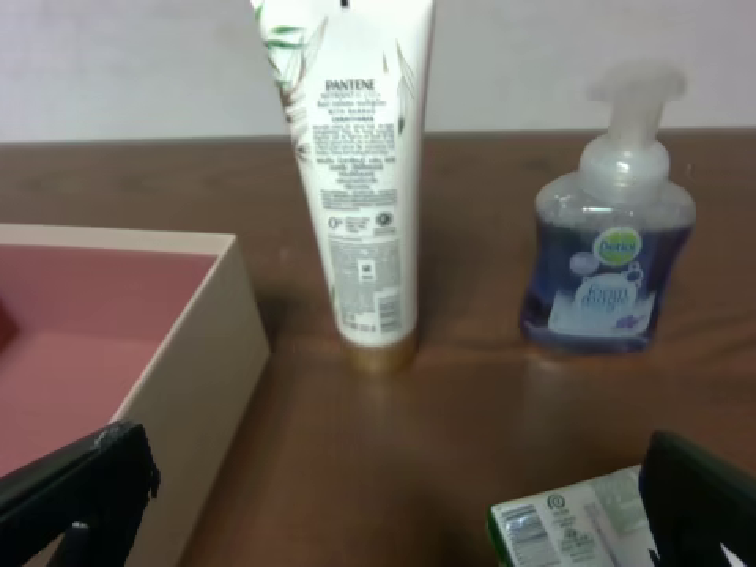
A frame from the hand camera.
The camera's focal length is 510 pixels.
Query: If fog creeps into the image from the bottom edge, which of the pack or the soap bottle @ (607, 237) is swallowed first?
Result: the pack
Query: Of the left or right border of the picture, which does the soap bottle @ (607, 237) sit away from?
Result: left
Query: Sweeping upward from the bottom border of the picture, would the Pantene tube be reached before the pack?
Result: no
Query: Answer false or true: the Pantene tube is to the right of the pack.
Result: false
Query: Sweeping sideways from the photo's centre, which direction gets you to the edge without ever passing the soap bottle @ (607, 237), left or right?
Result: left
